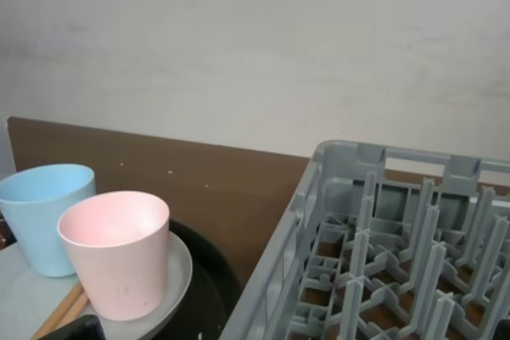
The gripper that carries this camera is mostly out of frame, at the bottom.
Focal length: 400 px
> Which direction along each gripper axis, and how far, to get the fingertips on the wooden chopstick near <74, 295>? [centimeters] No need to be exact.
18 left, 14 down and 18 forward
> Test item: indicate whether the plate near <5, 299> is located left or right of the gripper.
left
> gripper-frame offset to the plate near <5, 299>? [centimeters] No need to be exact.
24 left, 15 down and 19 forward
